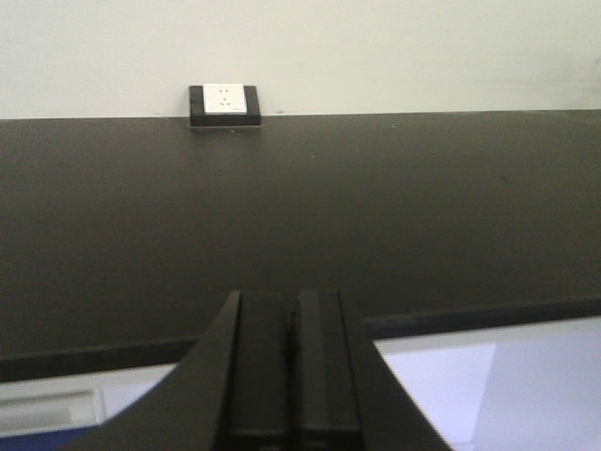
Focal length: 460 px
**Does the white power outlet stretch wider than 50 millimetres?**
Yes.

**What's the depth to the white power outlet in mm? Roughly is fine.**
973 millimetres.

